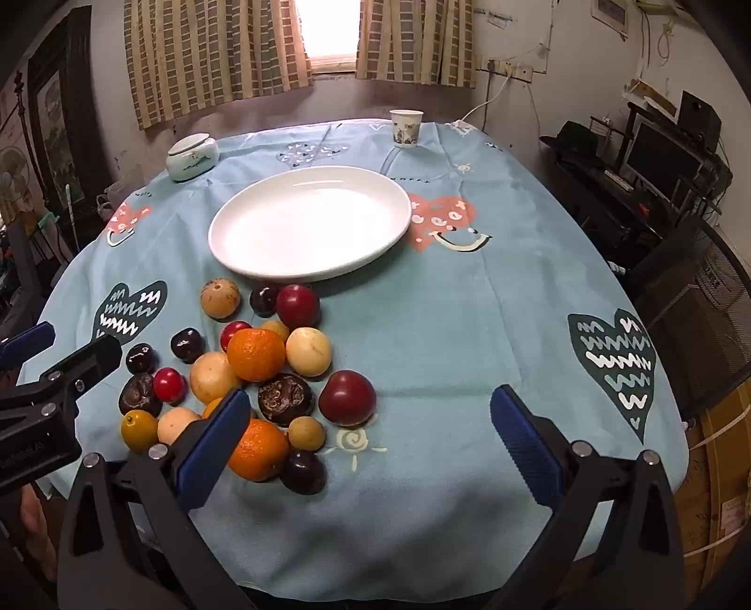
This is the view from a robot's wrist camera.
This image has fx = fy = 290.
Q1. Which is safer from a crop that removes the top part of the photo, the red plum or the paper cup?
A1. the red plum

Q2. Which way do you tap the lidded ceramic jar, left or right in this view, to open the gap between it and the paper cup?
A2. left

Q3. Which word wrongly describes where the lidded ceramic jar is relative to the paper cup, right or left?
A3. right

